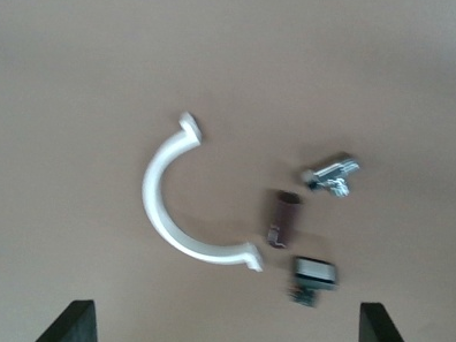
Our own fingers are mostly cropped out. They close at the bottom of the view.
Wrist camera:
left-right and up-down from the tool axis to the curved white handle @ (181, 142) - 0.071 meters left and 0.051 meters up
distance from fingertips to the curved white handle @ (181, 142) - 0.337 meters
